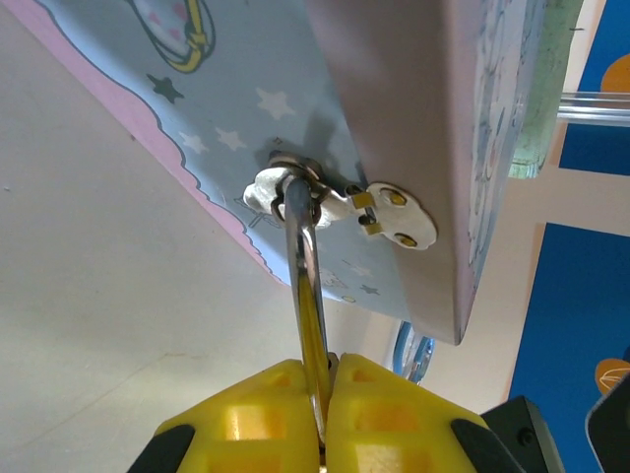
**Is the gap between the camera and the pastel blue tin at (x=236, y=89) smaller than 13 centimeters?
(A) Yes (B) No**
A

**Between the point at (x=71, y=455) and the hasp at (x=295, y=189), which is at greater depth?
(A) the hasp at (x=295, y=189) (B) the point at (x=71, y=455)**
B

**So how far away from us is the point at (x=500, y=242) in this picture?
(A) 68.2 centimeters (B) 14.4 centimeters (C) 31.4 centimeters**
A

**Which is closest to the camera between the point at (x=166, y=152) and the point at (x=440, y=368)?
(A) the point at (x=166, y=152) (B) the point at (x=440, y=368)**
A

**From the point at (x=71, y=455), how far is the point at (x=455, y=114)?
(A) 5.4 centimeters (B) 23.6 centimeters (C) 2.6 centimeters (D) 11.3 centimeters**
D

